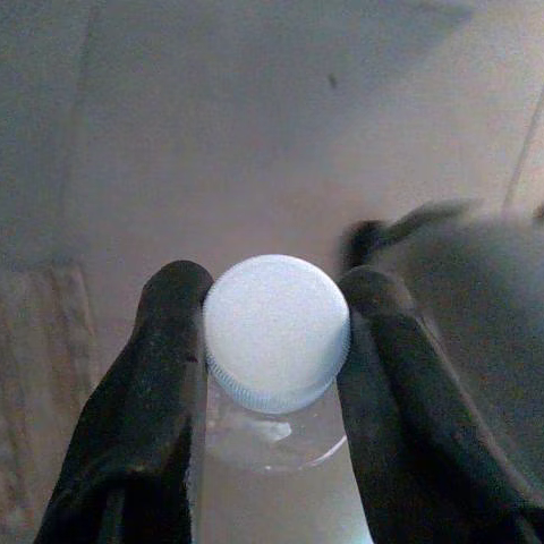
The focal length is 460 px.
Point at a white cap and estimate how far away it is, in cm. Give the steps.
Pixel: (274, 312)
Endpoints: (271, 256), (283, 413)
Apparent span = √((283 − 271)² + (413 − 256)²) = 157 px
Real span ≈ 3.0 cm
Distance = focal length × real span ÷ apparent span = 460 × 3.0 ÷ 157 = 8.8 cm
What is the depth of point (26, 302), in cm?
66.7
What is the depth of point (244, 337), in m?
0.084
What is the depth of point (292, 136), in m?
0.600
